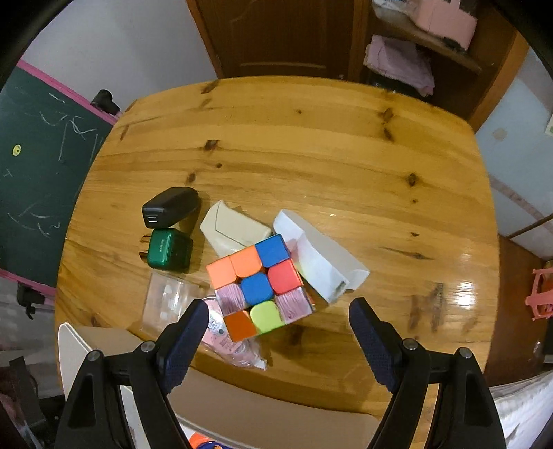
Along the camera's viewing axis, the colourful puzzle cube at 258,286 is 5.1 inches out.
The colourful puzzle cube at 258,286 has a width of 2.1 inches.
